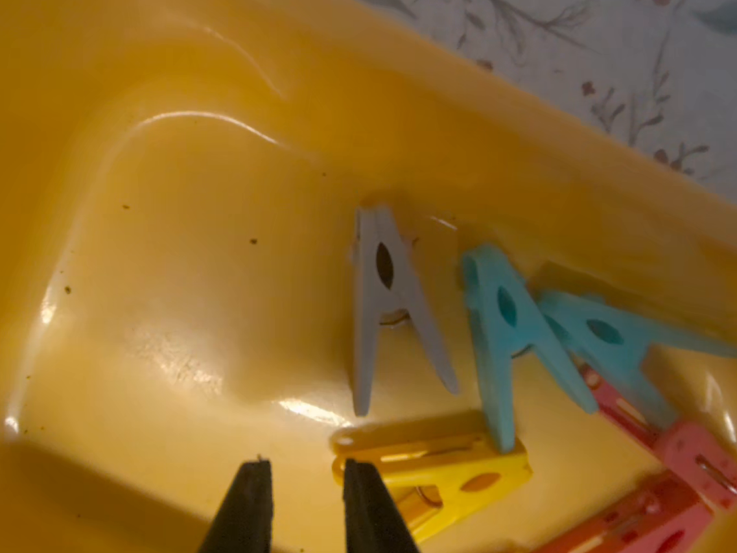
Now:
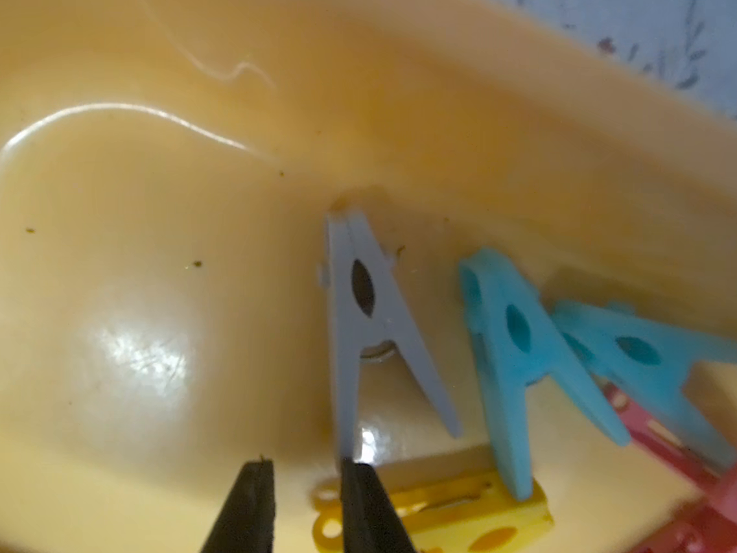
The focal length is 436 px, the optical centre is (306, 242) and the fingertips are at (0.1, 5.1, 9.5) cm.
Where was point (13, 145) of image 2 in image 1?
[122, 140]
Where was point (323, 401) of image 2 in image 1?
[347, 356]
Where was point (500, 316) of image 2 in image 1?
[493, 297]
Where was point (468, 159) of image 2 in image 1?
[474, 171]
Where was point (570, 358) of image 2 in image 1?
[550, 337]
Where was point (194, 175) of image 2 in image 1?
[256, 172]
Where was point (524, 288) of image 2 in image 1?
[514, 277]
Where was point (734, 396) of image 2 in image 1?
[683, 373]
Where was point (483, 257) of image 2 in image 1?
[482, 250]
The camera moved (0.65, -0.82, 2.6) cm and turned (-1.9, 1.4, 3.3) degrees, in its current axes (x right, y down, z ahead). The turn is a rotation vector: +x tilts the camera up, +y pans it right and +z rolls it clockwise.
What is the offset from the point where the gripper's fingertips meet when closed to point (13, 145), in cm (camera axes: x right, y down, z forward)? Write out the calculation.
Match in image 1: (122, 140)
Lens distortion: small
Corrected for the turn = (122, 140) rotated by (1.9, -1.4, -3.3) degrees = (102, 135)
Disparity in x = 102 - 13 = 89 px
Pixels from centre = 102 - 306 = -204 px
Depth = (focal length × move right - pixels from centre × move ahead) / disparity = (436 × 0.65 - (-204) × 2.6) / 89 = (283.4 - (-530.4)) / 89 = 813.8 / 89 = 9.1 cm
Right of the camera = (x - centre x) × depth / focal length = (13 - 306) × 9.1 / 436 = -6.1 cm
Down from the camera = (y - centre y) × depth / focal length = (145 - 242) × 9.1 / 436 = -2.0 cm
From the fingertips = (right, down, depth) - fingertips = (-6.1, -2.0, 9.1) - (0.1, 5.1, 9.5) = (-6.2, -7.1, -0.4) cm
Between the fingers? no
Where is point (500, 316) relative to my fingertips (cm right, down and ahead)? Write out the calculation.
Match in image 1: (493, 297)
Lens distortion: small
Corrected for the turn = (493, 297) rotated by (1.9, -1.4, -3.3) degrees = (482, 272)
Disparity in y = 272 - 316 = -44 px
Pixels from centre = 272 - 242 = 30 px
Depth = (focal length × move down - pixels from centre × move ahead) / disparity = (436 × (-0.82) - 30 × 2.6) / (-44) = (-357.52 - 78) / (-44) = -435.52 / (-44) = 9.9 cm
Right of the camera = (x - centre x) × depth / focal length = (500 - 306) × 9.9 / 436 = 4.4 cm
Down from the camera = (y - centre y) × depth / focal length = (316 - 242) × 9.9 / 436 = 1.7 cm
From the fingertips = (right, down, depth) - fingertips = (4.4, 1.7, 9.9) - (0.1, 5.1, 9.5) = (4.3, -3.4, 0.4) cm
Between the fingers? no
